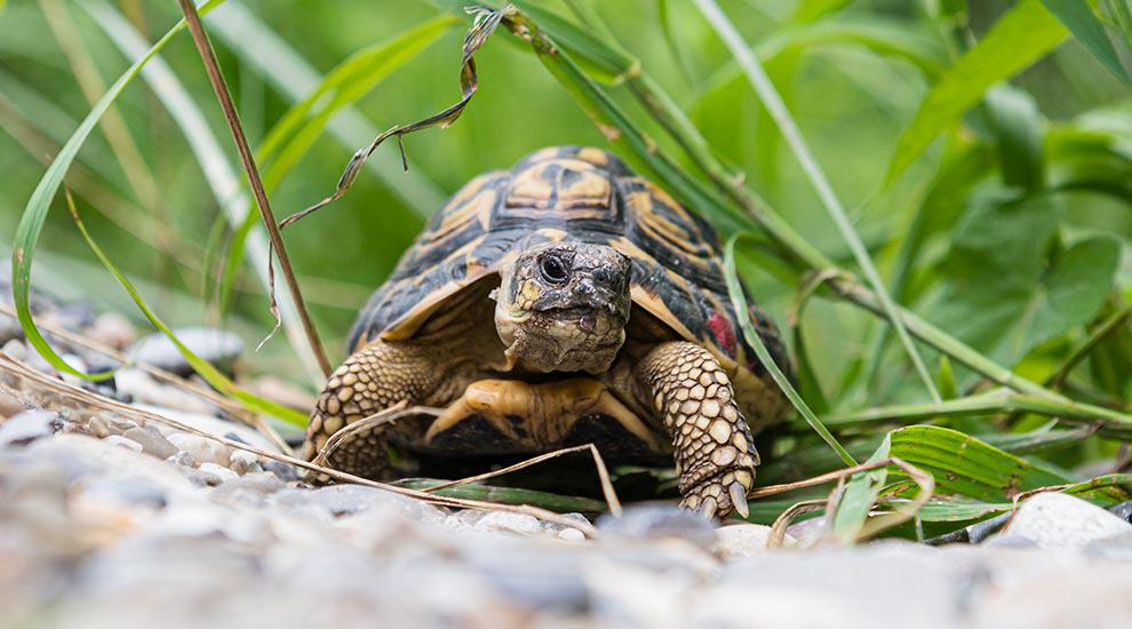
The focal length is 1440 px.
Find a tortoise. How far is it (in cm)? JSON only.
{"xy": [557, 335], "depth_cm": 37.7}
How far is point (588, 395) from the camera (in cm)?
39.2
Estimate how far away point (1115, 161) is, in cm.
52.4
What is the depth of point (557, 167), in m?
0.431
